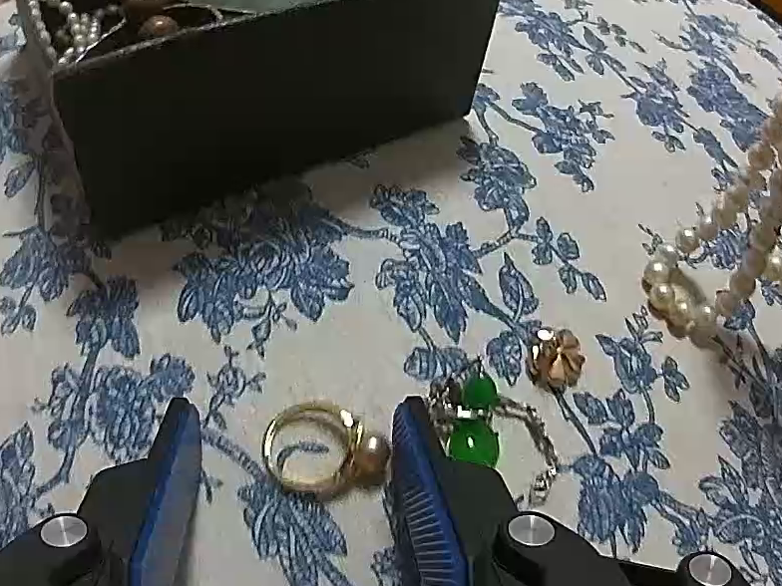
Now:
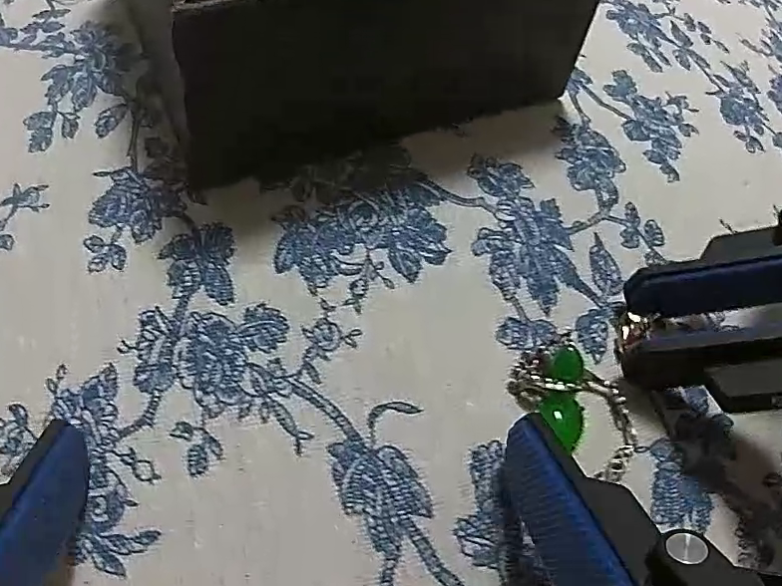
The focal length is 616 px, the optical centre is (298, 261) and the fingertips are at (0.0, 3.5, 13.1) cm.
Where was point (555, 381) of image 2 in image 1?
[467, 409]
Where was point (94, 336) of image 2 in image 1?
[9, 396]
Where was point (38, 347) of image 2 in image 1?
out of view
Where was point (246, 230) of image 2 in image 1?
[150, 281]
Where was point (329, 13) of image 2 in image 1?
[219, 56]
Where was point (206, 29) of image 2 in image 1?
[86, 90]
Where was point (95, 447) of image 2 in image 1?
[15, 506]
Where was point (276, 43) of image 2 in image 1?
[166, 92]
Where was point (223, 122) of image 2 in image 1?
[117, 177]
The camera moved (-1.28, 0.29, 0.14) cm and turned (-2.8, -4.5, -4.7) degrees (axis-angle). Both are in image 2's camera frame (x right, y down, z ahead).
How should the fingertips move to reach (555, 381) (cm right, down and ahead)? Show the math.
In image 1: (467, 409)
Lens distortion: too large to triangulate
Depth by eye ~ 12.9 cm
Right of the camera ~ 5.8 cm
Down from the camera ~ 2.7 cm
Offset = (right, down, depth) - fingertips = (5.8, 2.7, 12.9) - (0.0, 3.5, 13.1) = (5.8, -0.8, -0.2) cm
Would the fingertips close on that exact spot? no
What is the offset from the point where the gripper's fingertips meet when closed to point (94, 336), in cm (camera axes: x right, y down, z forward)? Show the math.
In image 1: (9, 396)
Lens distortion: too large to triangulate
Depth by eye ~ 13.6 cm
Right of the camera ~ -4.7 cm
Down from the camera ~ 1.7 cm
Offset = (right, down, depth) - fingertips = (-4.7, 1.7, 13.6) - (0.0, 3.5, 13.1) = (-4.7, -1.8, 0.5) cm
Would the fingertips close on that exact spot? maybe
